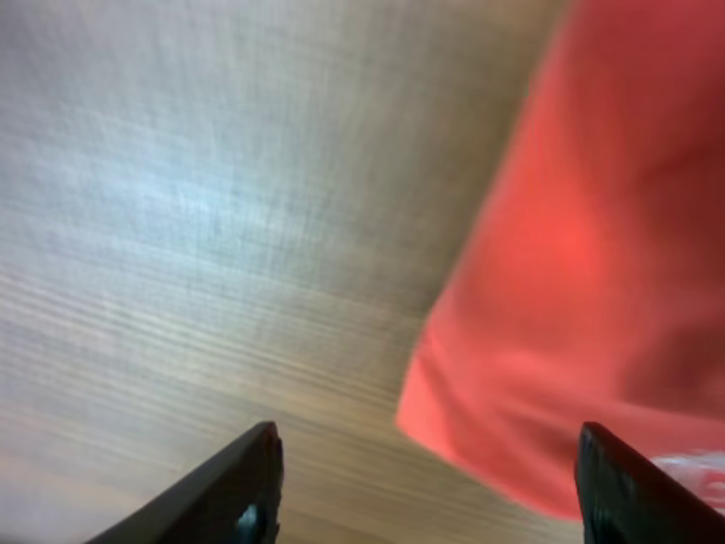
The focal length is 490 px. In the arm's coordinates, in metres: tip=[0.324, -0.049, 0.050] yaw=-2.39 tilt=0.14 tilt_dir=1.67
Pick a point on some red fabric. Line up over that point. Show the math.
Red fabric: at (675, 304)
Going straight down, the gripper lands at: (448, 274)
Offset right in the picture ≈ 0.067 m
Offset up in the picture ≈ -0.003 m
Picture right, in the arm's axes = (cos(yaw), sin(yaw)) = (cos(-2.39), sin(-2.39)) = (-0.731, -0.683)
Picture up, in the arm's axes = (-sin(yaw), cos(yaw)) = (0.683, -0.731)
Move = offset right * picture right + offset up * picture up = 0.067 * (-0.731, -0.683) + (-0.003) * (0.683, -0.731) = (-0.051, -0.044) m
Goal = tip + move = (0.324, -0.049) + (-0.051, -0.044) = (0.273, -0.093) m
Length of the move = sqrt((-0.051)^2 + (-0.044)^2) = 0.067 m
Lined up before moving (within 0.02 m)? 0.067 >= 0.02, so no
